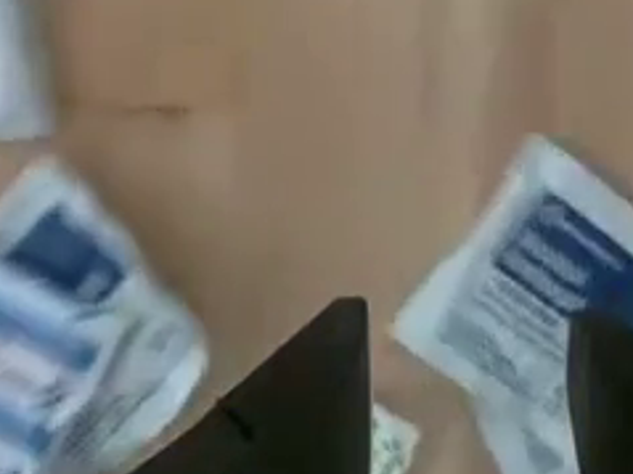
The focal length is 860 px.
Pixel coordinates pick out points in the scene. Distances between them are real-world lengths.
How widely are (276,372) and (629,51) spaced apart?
0.392 ft

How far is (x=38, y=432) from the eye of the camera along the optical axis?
0.562ft

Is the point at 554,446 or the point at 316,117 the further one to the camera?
the point at 554,446

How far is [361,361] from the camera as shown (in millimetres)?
89

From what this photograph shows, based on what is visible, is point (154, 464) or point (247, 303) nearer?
point (154, 464)

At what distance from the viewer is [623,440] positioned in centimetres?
8.4

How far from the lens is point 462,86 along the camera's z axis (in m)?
0.168

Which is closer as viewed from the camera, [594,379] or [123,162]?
[594,379]

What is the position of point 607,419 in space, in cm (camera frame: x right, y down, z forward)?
(3.1, 1.9, 8.9)

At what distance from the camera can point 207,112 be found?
0.165 m

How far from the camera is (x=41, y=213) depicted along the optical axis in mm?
165

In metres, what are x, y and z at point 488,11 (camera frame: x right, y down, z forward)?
(0.034, -0.045, 0.165)

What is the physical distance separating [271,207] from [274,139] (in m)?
0.014

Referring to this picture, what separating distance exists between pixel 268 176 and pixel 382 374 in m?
0.049

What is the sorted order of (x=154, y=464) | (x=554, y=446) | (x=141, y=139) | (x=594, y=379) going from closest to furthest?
(x=154, y=464)
(x=594, y=379)
(x=141, y=139)
(x=554, y=446)

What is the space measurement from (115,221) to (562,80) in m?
0.093

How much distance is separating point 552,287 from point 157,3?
98 millimetres

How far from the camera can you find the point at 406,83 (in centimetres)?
16.7

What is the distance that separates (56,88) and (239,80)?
3.3 cm

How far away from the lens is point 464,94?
169mm

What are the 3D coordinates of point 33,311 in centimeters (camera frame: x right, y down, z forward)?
(-5.3, 1.4, 16.8)

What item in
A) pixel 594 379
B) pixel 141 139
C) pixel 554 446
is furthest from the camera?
pixel 554 446

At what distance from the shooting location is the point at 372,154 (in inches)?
6.69
